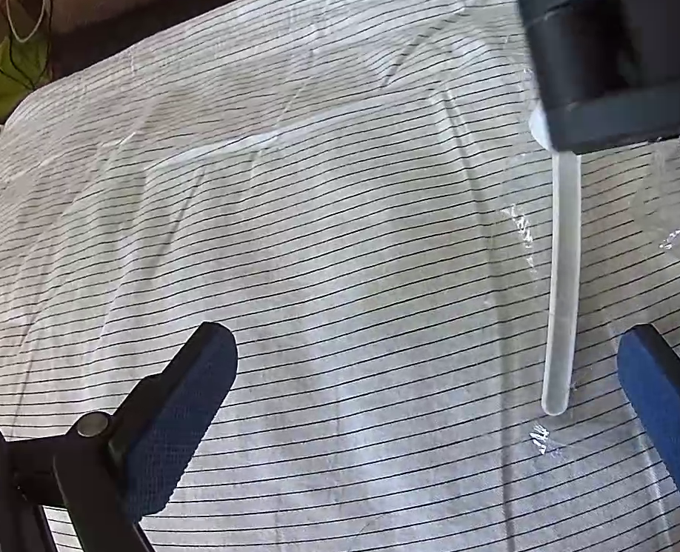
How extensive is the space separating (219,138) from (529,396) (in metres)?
0.160

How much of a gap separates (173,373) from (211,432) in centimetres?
4.9

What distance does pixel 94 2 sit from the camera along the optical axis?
59.4 cm

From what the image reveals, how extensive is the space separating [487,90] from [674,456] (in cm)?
14.5

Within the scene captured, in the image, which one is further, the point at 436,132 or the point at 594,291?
the point at 436,132

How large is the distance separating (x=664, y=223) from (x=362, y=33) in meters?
0.160

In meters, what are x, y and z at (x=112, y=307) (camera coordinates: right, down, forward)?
(-0.091, 0.016, 0.166)

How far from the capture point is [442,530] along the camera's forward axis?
104 millimetres

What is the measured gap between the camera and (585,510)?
0.094 meters

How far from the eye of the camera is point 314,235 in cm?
15.6

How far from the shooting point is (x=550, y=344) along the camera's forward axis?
0.378 ft

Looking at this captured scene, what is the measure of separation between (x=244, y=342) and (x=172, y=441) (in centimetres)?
6.0

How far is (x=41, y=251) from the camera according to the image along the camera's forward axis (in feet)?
0.643

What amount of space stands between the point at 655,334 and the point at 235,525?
0.124 meters

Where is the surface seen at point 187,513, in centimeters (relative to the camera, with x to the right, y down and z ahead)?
(-5.0, 7.5, 12.4)

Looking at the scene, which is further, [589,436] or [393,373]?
[393,373]

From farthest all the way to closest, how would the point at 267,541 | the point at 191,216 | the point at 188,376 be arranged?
the point at 191,216, the point at 267,541, the point at 188,376

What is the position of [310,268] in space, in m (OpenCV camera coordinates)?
(-0.010, -0.002, 0.150)

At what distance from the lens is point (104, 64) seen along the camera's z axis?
9.86 inches

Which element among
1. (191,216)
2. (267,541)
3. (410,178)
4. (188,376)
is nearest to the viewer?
(188,376)

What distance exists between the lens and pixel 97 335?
16.4cm

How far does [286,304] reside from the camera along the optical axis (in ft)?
0.480

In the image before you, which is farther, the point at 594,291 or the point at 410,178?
the point at 410,178
